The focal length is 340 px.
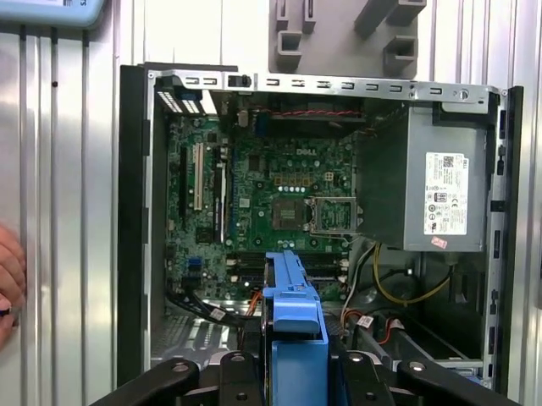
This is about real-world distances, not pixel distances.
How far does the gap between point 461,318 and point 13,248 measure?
549 millimetres

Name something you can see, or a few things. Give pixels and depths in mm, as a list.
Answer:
- motherboard [272,194]: 448 mm
- blue bracket [295,312]: 134 mm

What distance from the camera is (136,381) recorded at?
9.9 centimetres

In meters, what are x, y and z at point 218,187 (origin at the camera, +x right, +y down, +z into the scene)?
(-0.056, -0.022, 0.376)

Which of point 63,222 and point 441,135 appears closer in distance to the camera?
point 441,135

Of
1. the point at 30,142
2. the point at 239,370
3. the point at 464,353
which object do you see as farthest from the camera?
the point at 30,142

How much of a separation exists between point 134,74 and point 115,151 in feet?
0.658

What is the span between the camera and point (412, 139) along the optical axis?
1.032ft

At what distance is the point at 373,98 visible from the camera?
299 mm

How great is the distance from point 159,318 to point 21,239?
0.735 feet

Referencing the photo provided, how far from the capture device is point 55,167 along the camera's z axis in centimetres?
44.9

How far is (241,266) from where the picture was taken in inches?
17.37

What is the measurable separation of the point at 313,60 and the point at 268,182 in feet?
0.589

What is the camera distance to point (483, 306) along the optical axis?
31.8cm

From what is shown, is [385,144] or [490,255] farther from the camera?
[385,144]

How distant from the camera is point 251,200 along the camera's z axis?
0.447 m

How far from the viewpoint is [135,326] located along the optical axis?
287mm

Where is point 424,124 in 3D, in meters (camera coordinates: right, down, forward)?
(0.146, -0.077, 0.314)
